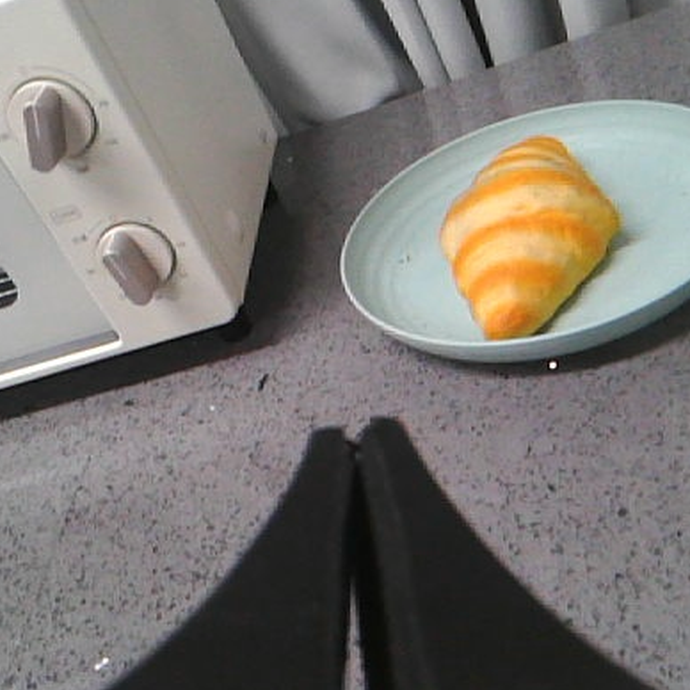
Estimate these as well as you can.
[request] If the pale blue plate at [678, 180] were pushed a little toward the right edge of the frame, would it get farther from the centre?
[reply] yes
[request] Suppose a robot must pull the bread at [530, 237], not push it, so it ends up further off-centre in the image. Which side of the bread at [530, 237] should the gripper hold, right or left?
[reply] right
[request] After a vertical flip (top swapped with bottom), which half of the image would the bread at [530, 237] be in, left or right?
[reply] right
